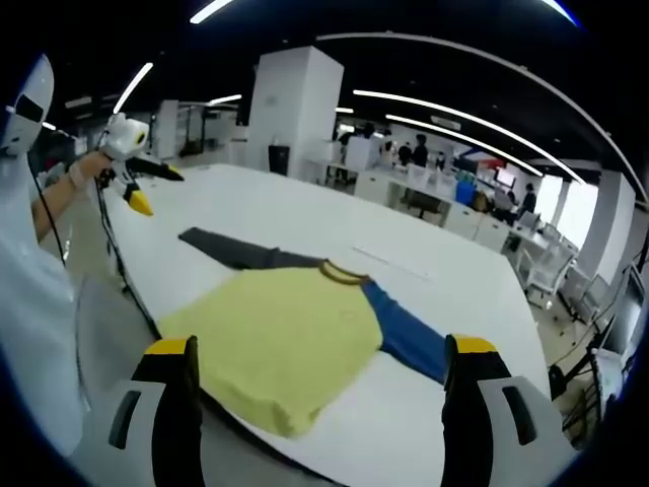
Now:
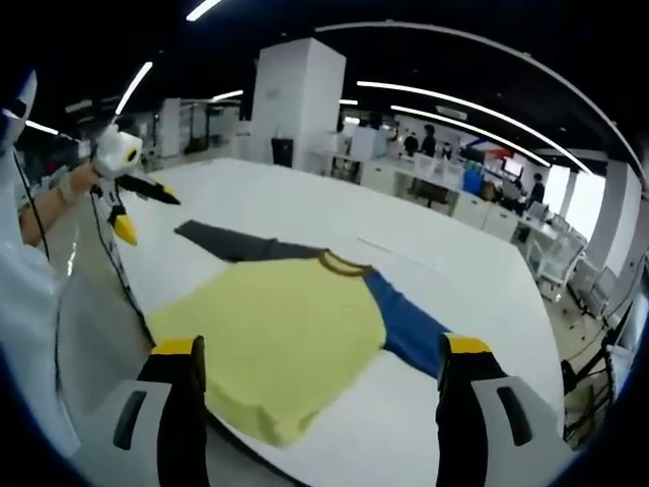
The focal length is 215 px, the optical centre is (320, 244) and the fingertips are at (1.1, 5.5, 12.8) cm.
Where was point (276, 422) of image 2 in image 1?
[289, 416]
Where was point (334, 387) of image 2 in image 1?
[337, 385]
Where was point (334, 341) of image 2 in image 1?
[335, 344]
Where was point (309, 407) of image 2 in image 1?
[314, 403]
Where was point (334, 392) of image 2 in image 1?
[337, 389]
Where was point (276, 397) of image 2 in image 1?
[286, 393]
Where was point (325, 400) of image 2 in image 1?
[327, 398]
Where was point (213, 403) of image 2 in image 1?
[226, 400]
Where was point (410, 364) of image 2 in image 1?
[406, 365]
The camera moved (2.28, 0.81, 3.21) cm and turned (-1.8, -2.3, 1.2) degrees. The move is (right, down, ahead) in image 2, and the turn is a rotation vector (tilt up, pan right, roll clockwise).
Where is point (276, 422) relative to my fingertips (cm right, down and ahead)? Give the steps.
In image 1: (289, 416)
Lens distortion: too large to triangulate
Estimated depth ≈ 18.1 cm
Right of the camera ≈ -5.1 cm
Down from the camera ≈ 20.6 cm
From the fingertips = (right, down, depth) − fingertips = (-5.1, 20.6, 18.1) − (1.1, 5.5, 12.8) = (-6.2, 15.1, 5.3) cm
Would closing now pinch that exact spot? no
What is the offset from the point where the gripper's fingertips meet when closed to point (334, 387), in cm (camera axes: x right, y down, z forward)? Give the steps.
In image 1: (337, 385)
Lens distortion: too large to triangulate
Estimated depth ≈ 24.3 cm
Right of the camera ≈ 1.8 cm
Down from the camera ≈ 19.3 cm
From the fingertips = (right, down, depth) − fingertips = (1.8, 19.3, 24.3) − (1.1, 5.5, 12.8) = (0.7, 13.8, 11.5) cm
Would closing now pinch that exact spot? no
